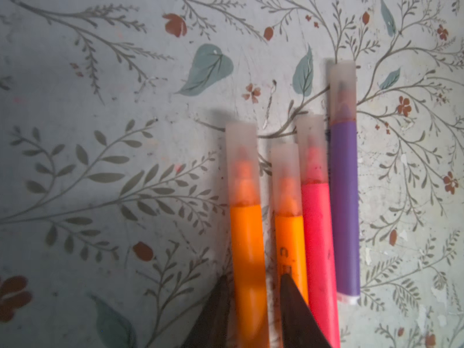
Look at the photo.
(1) To get to the translucent pen cap at 343,70 in this view, which way must the orange pen at 246,231 slide, left or right?
Solution: Right
(2) Should the translucent pen cap at 343,70 go down or up in the frame in order to reach the orange pen at 246,231?
Solution: Down
(3) Would the gripper, opening to 30 mm, be too small for the translucent pen cap at 343,70? Return a boolean.
Solution: False
